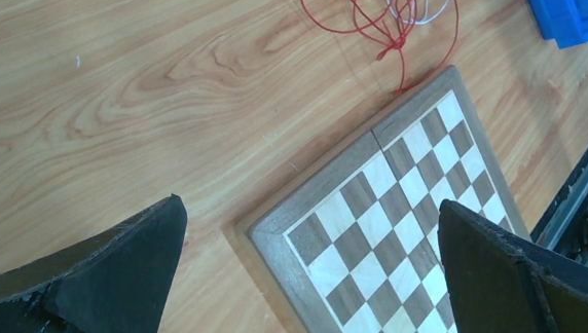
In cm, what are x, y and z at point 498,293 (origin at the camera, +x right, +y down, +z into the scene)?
(4.7, 2.9, 10.1)

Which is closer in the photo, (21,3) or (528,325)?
(528,325)

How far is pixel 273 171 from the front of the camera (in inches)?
14.19

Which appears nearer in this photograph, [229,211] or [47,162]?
[47,162]

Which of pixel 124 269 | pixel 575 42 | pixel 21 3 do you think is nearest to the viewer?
pixel 124 269

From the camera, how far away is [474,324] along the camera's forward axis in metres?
0.12

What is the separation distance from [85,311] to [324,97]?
0.32 metres

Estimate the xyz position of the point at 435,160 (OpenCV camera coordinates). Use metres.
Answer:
(0.137, -0.006, 0.426)

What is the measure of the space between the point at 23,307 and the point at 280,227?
0.27 meters

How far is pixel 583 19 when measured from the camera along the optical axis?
2.096 feet

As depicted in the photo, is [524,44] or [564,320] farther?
[524,44]

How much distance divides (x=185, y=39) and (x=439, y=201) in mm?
273

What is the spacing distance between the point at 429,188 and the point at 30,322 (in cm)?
38.9

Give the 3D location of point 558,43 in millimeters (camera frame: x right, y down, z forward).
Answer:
(352, -163, 568)

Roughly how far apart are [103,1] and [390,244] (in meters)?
0.29

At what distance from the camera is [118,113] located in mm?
300

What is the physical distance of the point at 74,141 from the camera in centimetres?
28.5

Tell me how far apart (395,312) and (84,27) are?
0.33 m

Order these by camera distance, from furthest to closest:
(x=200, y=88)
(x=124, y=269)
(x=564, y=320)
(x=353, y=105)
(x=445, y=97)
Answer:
(x=445, y=97)
(x=353, y=105)
(x=200, y=88)
(x=124, y=269)
(x=564, y=320)

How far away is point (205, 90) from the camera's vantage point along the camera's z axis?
1.093ft

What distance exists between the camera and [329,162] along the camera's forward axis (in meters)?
0.36

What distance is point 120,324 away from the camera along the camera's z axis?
102 mm

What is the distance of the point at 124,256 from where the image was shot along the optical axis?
0.10 meters
